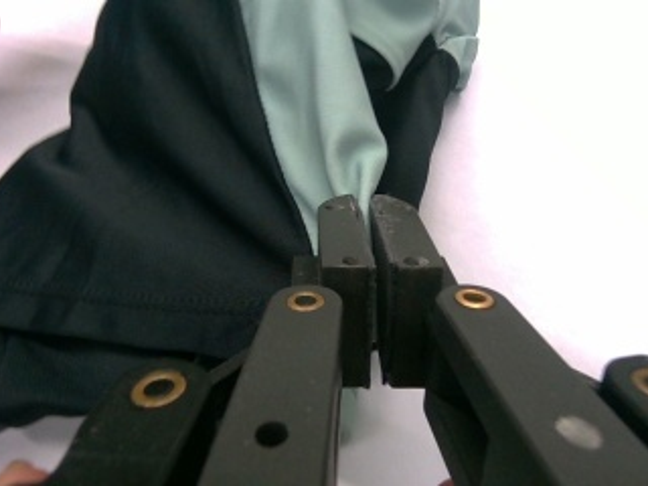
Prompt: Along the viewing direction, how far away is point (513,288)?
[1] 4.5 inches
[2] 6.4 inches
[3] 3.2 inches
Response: 2

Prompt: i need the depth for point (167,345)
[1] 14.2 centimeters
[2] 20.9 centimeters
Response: 1

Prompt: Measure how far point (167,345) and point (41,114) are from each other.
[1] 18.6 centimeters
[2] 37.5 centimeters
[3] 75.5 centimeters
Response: 1

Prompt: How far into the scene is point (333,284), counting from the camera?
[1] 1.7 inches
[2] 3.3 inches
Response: 2

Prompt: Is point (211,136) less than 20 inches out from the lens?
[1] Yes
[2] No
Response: 1

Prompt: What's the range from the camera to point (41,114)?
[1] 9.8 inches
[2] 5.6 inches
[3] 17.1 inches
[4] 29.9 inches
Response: 1

